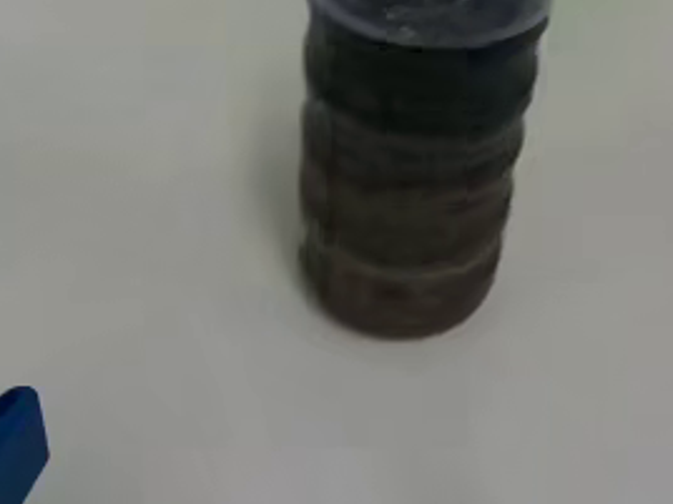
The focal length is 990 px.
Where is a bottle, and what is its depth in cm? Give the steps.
Location: (423, 48)
Edge pixels: (307, 30), (540, 40)
Size in the image = sqrt((540 - 307)**2 + (40 - 30)**2) = 233 px
True size ~ 6.3 cm
Distance = focal length * true size / size in the image = 990 * 6.3 / 233 = 26.8 cm
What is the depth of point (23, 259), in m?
0.331
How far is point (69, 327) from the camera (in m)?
0.310
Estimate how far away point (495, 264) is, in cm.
32.7
